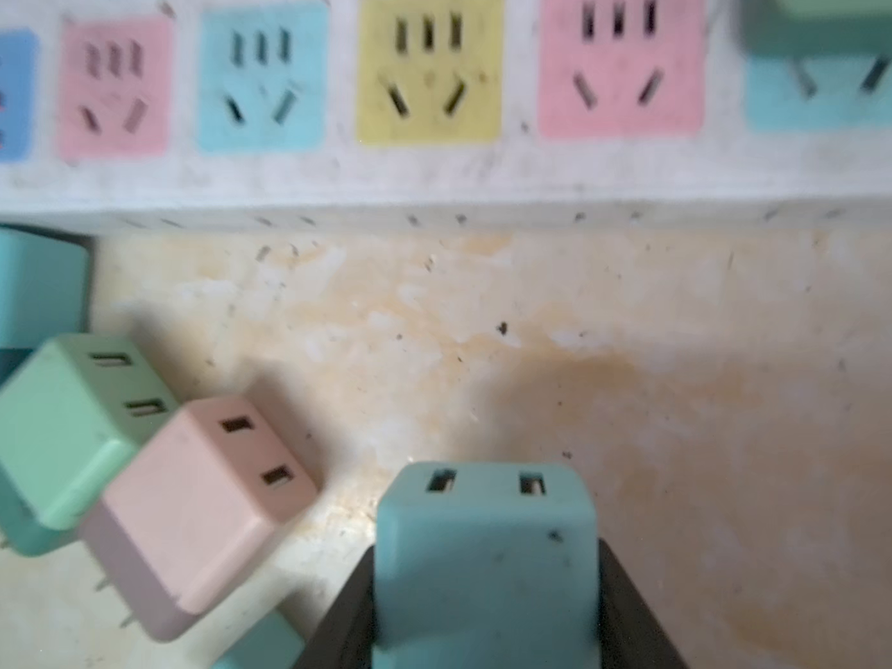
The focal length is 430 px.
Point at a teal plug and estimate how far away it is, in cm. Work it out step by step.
Pixel: (484, 533)
Endpoints: (374, 592), (599, 592)
Size in the image = 599 - 374 = 225 px
Real size ≈ 3.5 cm
Depth = focal length * real size / size in the image = 430 * 3.5 / 225 = 6.7 cm
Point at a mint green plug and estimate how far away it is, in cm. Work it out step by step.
Pixel: (86, 402)
Endpoints: (4, 384), (112, 479)
Size in the image = sqrt((112 - 4)^2 + (479 - 384)^2) = 144 px
Real size ≈ 4.0 cm
Depth = focal length * real size / size in the image = 430 * 4.0 / 144 = 11.9 cm
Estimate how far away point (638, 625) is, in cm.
6.2
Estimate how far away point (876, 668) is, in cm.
10.9
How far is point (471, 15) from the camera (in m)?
0.098
